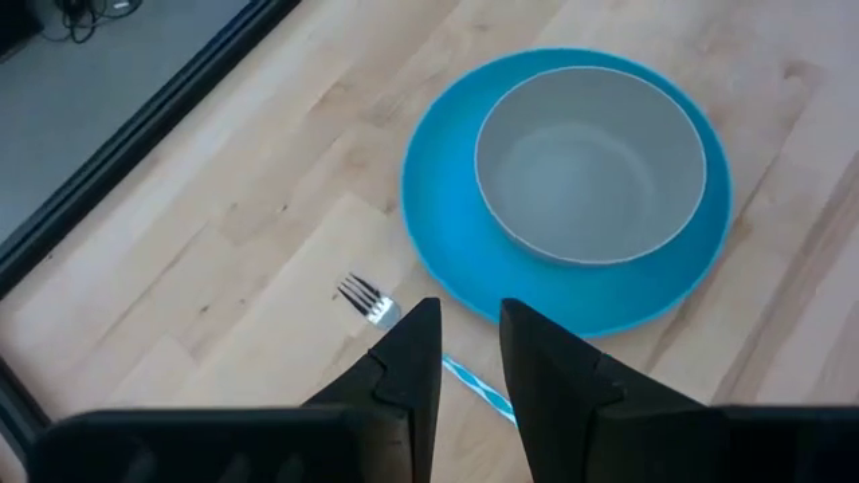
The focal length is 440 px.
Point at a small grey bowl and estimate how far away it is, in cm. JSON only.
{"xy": [592, 161], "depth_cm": 36.1}
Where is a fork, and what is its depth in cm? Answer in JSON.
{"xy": [371, 302], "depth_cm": 35.4}
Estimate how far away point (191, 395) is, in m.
0.350
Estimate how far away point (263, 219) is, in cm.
39.6
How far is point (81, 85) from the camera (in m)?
1.722
